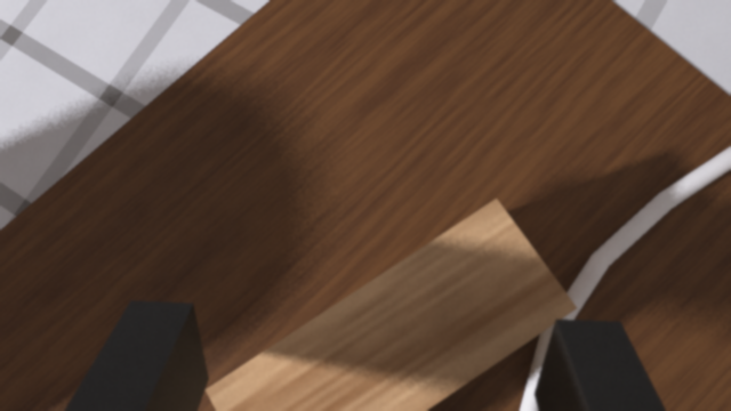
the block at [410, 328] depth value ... 124 mm
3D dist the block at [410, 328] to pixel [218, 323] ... 65 mm
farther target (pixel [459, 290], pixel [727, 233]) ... pixel [727, 233]
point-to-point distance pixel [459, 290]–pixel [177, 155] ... 103 mm
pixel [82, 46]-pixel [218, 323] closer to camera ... pixel [218, 323]
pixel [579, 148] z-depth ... 161 mm
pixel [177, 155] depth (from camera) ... 172 mm
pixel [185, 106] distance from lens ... 175 mm
